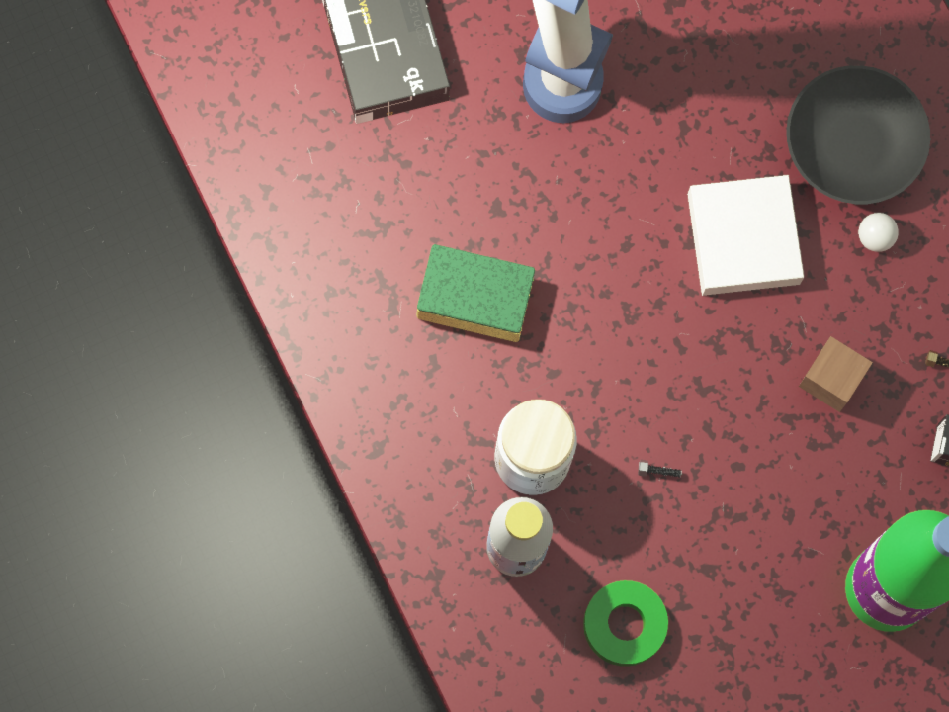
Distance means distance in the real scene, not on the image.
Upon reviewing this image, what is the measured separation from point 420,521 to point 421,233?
10.23 inches

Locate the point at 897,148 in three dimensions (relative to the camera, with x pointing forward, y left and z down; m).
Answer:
(2.514, -0.381, -0.187)

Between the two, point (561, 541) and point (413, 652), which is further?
point (413, 652)

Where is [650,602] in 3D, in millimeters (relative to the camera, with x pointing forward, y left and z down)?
(2406, -152, 213)

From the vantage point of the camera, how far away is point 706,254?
8.091ft

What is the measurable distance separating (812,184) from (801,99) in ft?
0.264

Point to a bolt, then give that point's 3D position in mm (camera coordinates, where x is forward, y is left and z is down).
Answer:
(656,470), at (2442, -160, 100)

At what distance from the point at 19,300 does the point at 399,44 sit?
83.5 centimetres

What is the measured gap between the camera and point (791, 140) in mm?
2490

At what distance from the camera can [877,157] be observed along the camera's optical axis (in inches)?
99.01

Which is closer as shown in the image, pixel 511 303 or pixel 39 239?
pixel 511 303

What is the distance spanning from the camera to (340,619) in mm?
3087

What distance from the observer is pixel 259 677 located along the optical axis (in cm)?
307.1

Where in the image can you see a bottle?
(519, 536)

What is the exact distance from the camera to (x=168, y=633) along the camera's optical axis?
10.101 ft

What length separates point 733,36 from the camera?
2541 mm

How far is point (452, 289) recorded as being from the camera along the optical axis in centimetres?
244.0

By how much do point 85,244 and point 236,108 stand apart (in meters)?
0.705
